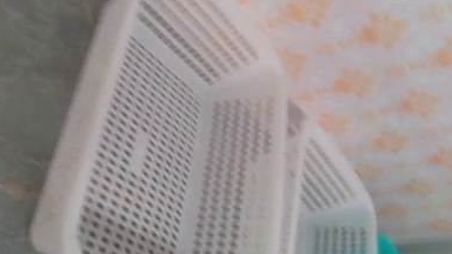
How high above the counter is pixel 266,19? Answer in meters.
0.108
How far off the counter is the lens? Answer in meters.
0.345
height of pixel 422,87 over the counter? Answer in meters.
0.232
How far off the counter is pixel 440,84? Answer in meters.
0.252
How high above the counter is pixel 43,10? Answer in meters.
0.000
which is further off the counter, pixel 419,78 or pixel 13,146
pixel 419,78
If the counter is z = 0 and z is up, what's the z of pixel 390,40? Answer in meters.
0.223
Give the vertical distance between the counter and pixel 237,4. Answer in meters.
0.092
